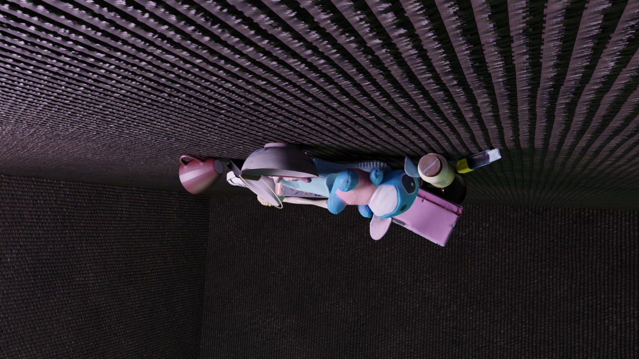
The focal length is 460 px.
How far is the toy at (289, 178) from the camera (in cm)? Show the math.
Opposite edges: (275, 183), (316, 167)
Physical size parallel to the image plane: about 9.2 cm
Size in the image = sqrt((316 - 275)^2 + (183 - 167)^2) = 44 px
Depth = focal length * physical size / size in the image = 460 * 9.2 / 44 = 96.2 cm
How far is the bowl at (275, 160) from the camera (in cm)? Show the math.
Opposite edges: (241, 167), (317, 172)
Physical size parallel to the image plane: about 14.3 cm
Size in the image = sqrt((317 - 241)^2 + (172 - 167)^2) = 76 px
Depth = focal length * physical size / size in the image = 460 * 14.3 / 76 = 86.6 cm
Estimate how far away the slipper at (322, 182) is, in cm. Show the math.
Opposite edges: (275, 190), (390, 168)
Physical size parallel to the image plane: about 26.1 cm
Size in the image = sqrt((390 - 275)^2 + (190 - 168)^2) = 117 px
Depth = focal length * physical size / size in the image = 460 * 26.1 / 117 = 102.6 cm
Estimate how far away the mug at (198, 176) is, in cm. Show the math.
Opposite edges: (178, 171), (223, 171)
Physical size parallel to the image plane: about 10.9 cm
Size in the image = 223 - 178 = 45 px
Depth = focal length * physical size / size in the image = 460 * 10.9 / 45 = 111.4 cm
